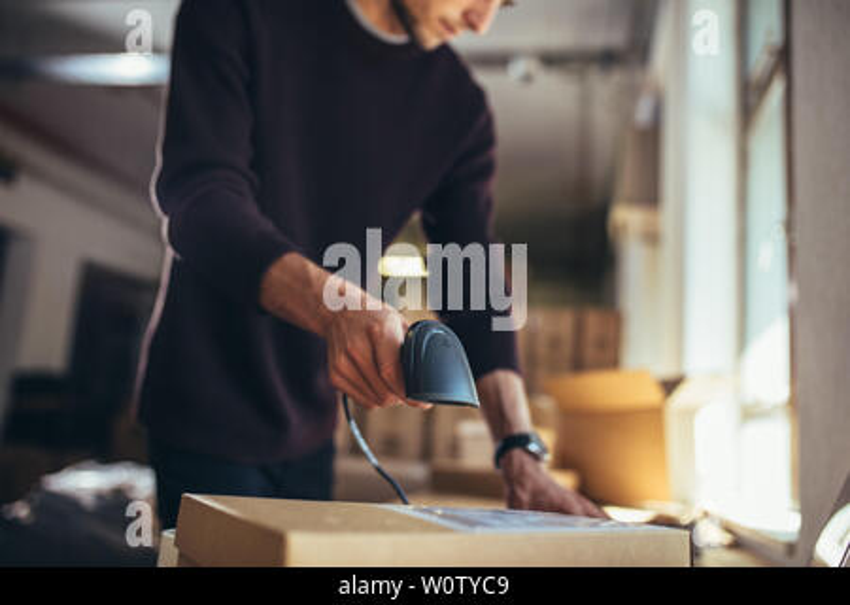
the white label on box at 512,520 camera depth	727 mm.
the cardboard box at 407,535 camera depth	653 mm.
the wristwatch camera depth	1074 mm.
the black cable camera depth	946 mm.
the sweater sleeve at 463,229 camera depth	1263 mm.
